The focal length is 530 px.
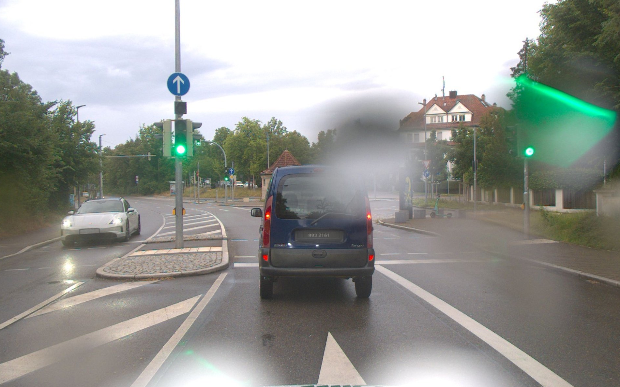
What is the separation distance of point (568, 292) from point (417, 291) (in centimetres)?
227

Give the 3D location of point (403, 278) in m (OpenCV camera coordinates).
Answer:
(1.63, 1.41, 9.11)

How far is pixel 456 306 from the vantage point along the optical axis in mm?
6964

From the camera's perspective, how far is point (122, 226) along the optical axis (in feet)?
54.9

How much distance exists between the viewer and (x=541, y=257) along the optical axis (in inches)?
435

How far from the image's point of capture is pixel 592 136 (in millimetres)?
15656

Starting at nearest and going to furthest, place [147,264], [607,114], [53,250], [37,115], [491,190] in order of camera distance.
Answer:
[147,264], [607,114], [53,250], [37,115], [491,190]

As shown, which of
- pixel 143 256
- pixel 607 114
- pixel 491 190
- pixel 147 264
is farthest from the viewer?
pixel 491 190

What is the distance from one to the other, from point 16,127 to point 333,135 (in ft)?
193

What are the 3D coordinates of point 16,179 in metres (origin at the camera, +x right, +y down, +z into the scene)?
(-13.40, -0.60, 24.13)

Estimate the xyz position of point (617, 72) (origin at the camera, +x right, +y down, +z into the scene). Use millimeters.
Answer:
(10235, -3833, 17378)

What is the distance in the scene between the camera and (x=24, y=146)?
23.3 m

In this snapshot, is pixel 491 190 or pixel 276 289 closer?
pixel 276 289

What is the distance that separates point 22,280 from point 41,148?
15.2 meters

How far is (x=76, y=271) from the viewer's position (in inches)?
420

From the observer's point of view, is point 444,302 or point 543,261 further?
point 543,261

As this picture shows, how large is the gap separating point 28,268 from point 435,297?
9.02 metres

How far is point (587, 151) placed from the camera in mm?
15687

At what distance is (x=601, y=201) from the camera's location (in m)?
15.1

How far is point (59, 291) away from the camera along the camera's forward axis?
8.54m

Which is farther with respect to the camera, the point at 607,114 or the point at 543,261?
the point at 607,114

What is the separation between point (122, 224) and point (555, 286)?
1286 centimetres

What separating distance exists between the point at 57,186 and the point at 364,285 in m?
37.1
